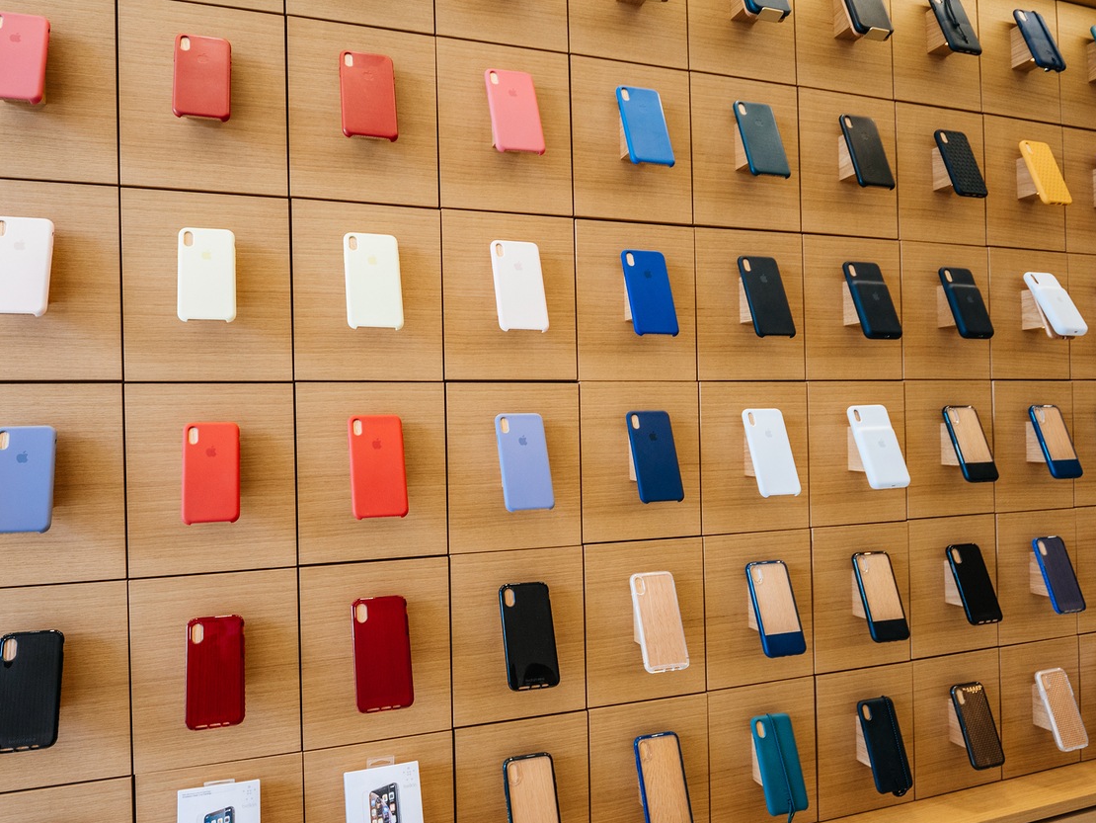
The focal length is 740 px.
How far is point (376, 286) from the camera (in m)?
1.497
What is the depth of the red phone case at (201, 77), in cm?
143.3
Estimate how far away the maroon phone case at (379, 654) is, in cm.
147.9
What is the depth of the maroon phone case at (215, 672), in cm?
139.7
